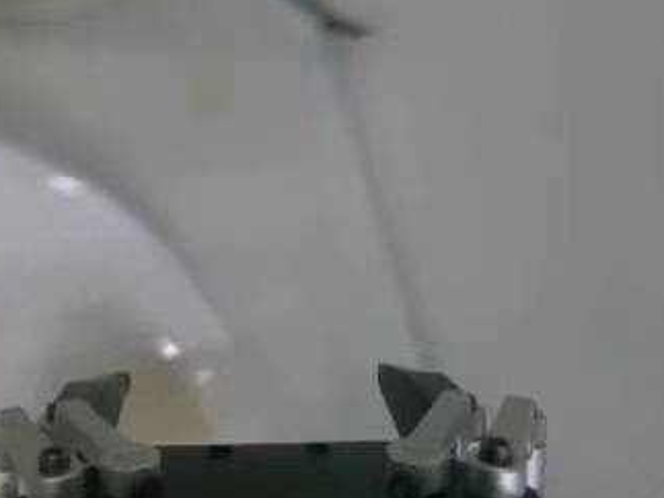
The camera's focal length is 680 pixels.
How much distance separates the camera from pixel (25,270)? 309 mm
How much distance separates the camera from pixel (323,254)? 485 mm
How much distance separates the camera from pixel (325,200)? 506 mm
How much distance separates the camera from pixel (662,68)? 426 mm
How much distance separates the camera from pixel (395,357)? 503 mm
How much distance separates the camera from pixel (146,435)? 332 mm
